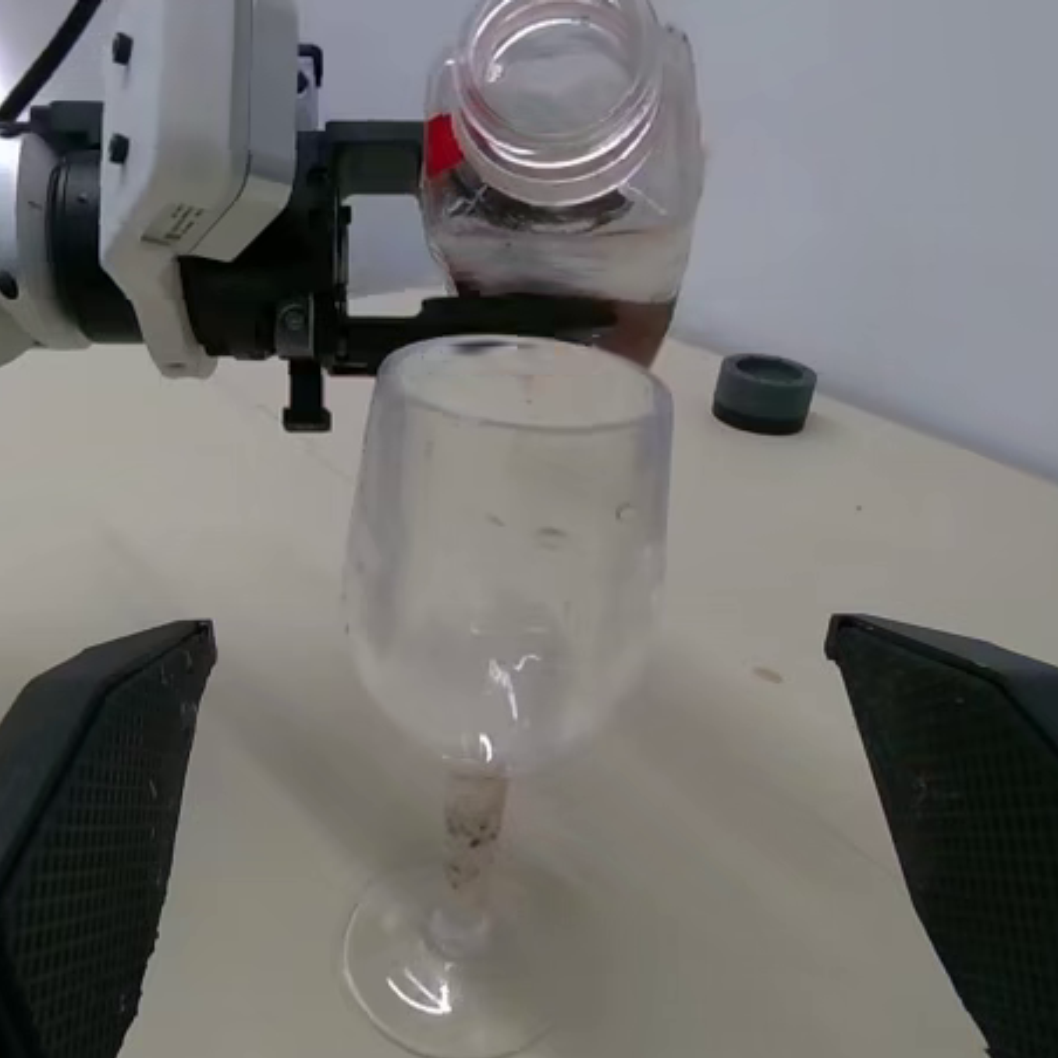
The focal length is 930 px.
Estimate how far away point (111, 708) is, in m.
0.075
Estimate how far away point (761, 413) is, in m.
0.606
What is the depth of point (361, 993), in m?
0.255
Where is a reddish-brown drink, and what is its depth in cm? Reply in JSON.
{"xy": [520, 232], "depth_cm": 20.3}
